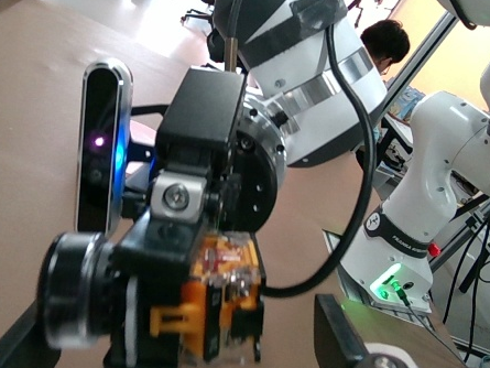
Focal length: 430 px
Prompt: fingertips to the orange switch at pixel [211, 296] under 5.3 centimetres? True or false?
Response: True.

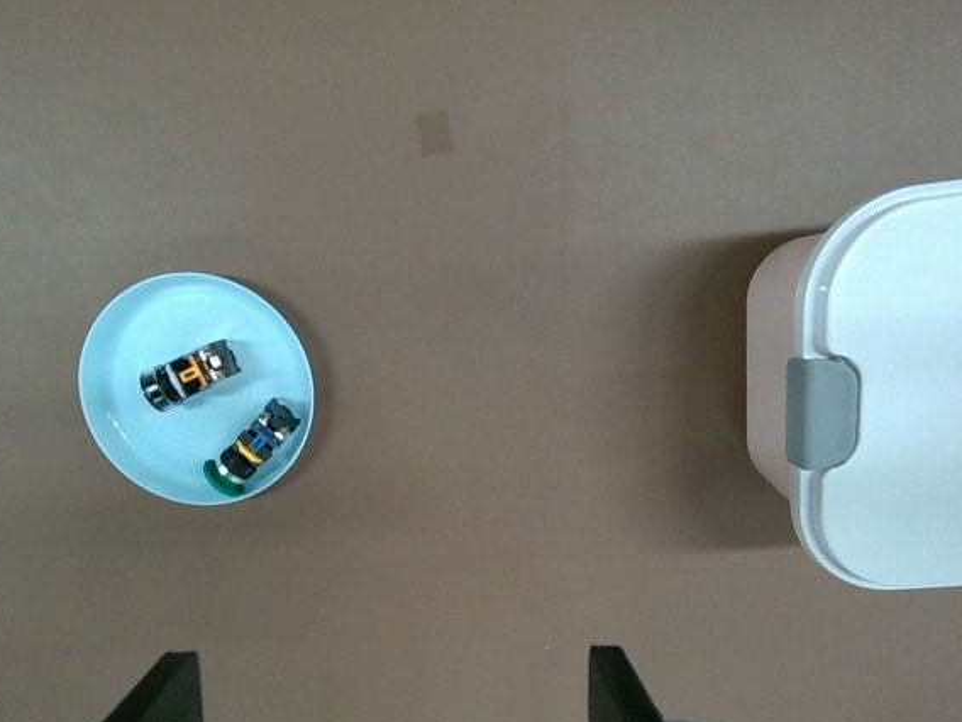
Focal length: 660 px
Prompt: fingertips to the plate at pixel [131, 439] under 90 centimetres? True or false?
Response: True.

